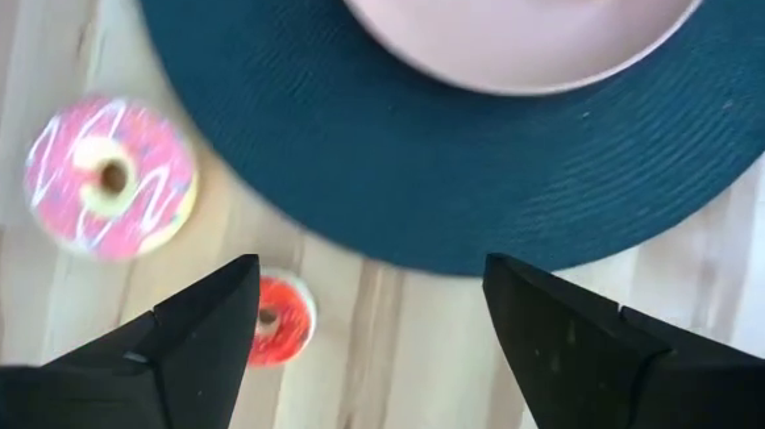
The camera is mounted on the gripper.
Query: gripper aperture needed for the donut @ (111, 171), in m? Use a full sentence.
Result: To fit around the donut @ (111, 171), the fingers should spread 0.08 m.
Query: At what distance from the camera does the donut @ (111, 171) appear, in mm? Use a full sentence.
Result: Looking through the camera, the donut @ (111, 171) is about 217 mm away.
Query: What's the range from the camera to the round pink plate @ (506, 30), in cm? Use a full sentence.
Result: The camera sees the round pink plate @ (506, 30) at a depth of 22 cm.
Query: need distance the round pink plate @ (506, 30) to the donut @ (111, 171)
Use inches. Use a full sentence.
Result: A string stretched from the round pink plate @ (506, 30) to the donut @ (111, 171) would measure 8 in.
